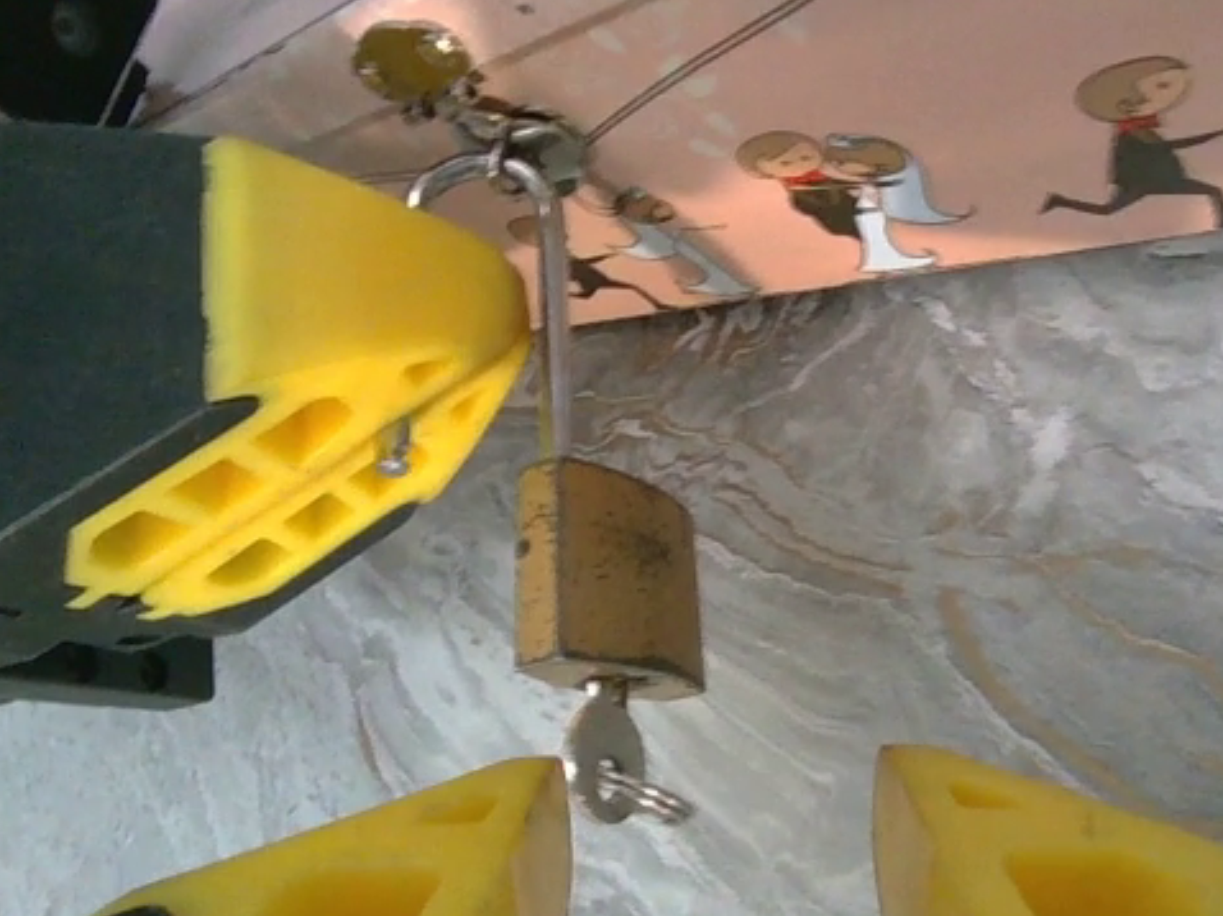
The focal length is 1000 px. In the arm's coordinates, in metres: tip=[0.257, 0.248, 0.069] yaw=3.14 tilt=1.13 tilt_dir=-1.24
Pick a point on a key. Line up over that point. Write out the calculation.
Key: pixel (602, 761)
Going straight down, the gripper lands at: (961, 873)
Offset right in the picture ≈ -0.023 m
Offset up in the picture ≈ 0.010 m
Picture right, in the arm's axes = (cos(yaw), sin(yaw)) = (cos(3.14), sin(3.14)) = (-1.000, 0.002)
Picture up, in the arm's axes = (-sin(yaw), cos(yaw)) = (-0.002, -1.000)
Move = offset right * picture right + offset up * picture up = -0.023 * (-1.000, 0.002) + 0.010 * (-0.002, -1.000) = (0.023, -0.010) m
Goal = tip + move = (0.257, 0.248) + (0.023, -0.010) = (0.280, 0.238) m
Distance to move = sqrt(0.023^2 + (-0.010)^2) = 0.025 m
Lined up before the move (within 0.02 m)? 0.025 >= 0.02, so no
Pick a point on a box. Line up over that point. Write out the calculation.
Box: pixel (914, 14)
Going straight down, the gripper lands at: (961, 873)
Offset right in the picture ≈ 0.036 m, after correcting for the viewing angle (in raw pixels, the point is left of the landing spot)
Offset up in the picture ≈ 0.079 m
Picture right, in the arm's axes = (cos(yaw), sin(yaw)) = (cos(3.14), sin(3.14)) = (-1.000, 0.002)
Picture up, in the arm's axes = (-sin(yaw), cos(yaw)) = (-0.002, -1.000)
Move = offset right * picture right + offset up * picture up = 0.036 * (-1.000, 0.002) + 0.079 * (-0.002, -1.000) = (-0.036, -0.079) m
Goal = tip + move = (0.257, 0.248) + (-0.036, -0.079) = (0.221, 0.169) m
Distance to move = sqrt((-0.036)^2 + (-0.079)^2) = 0.087 m
Lined up before the move (within 0.02 m)? 0.087 >= 0.02, so no
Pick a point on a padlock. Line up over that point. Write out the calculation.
Padlock: pixel (610, 571)
Going straight down, the gripper lands at: (961, 873)
Offset right in the picture ≈ -0.017 m
Offset up in the picture ≈ 0.030 m
Picture right, in the arm's axes = (cos(yaw), sin(yaw)) = (cos(3.14), sin(3.14)) = (-1.000, 0.002)
Picture up, in the arm's axes = (-sin(yaw), cos(yaw)) = (-0.002, -1.000)
Move = offset right * picture right + offset up * picture up = -0.017 * (-1.000, 0.002) + 0.030 * (-0.002, -1.000) = (0.017, -0.030) m
Goal = tip + move = (0.257, 0.248) + (0.017, -0.030) = (0.274, 0.218) m
Distance to move = sqrt(0.017^2 + (-0.030)^2) = 0.034 m
Lined up before the move (within 0.02 m)? 0.034 >= 0.02, so no
